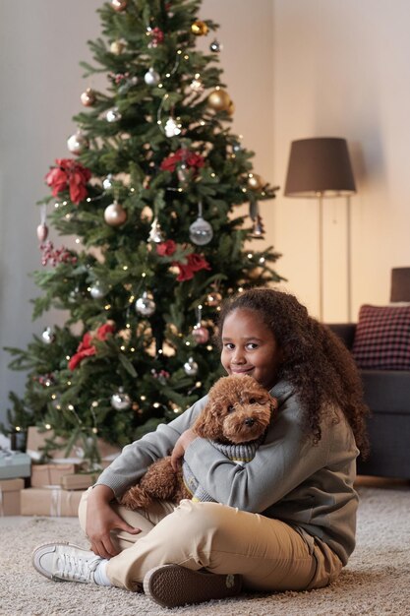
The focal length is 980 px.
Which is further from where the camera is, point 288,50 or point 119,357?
point 288,50

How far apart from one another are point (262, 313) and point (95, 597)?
708mm

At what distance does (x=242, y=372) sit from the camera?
6.98ft

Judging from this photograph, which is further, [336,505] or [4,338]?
[4,338]

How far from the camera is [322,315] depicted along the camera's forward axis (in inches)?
226

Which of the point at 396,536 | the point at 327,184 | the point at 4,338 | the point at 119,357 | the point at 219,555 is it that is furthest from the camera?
the point at 327,184

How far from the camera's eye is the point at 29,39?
4.41m

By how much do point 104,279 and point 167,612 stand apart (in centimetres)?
172

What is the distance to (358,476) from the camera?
432cm

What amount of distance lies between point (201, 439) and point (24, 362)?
2.40m

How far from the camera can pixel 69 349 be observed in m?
3.73

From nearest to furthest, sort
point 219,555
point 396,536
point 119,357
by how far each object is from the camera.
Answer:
point 219,555 → point 396,536 → point 119,357

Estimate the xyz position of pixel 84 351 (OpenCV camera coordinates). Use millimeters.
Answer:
(-436, 158, 3533)

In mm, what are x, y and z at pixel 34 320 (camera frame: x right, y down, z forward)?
(-696, 50, 4012)

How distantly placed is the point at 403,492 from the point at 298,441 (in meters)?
2.04

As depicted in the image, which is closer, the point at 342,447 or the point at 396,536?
the point at 342,447

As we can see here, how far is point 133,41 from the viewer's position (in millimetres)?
3674

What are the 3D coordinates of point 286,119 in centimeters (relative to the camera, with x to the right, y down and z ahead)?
(49, -114, 593)

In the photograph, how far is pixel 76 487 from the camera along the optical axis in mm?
3461

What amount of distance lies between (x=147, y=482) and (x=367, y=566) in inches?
26.7

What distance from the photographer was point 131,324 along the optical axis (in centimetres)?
360

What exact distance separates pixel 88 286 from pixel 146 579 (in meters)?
1.87

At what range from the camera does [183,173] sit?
3529mm
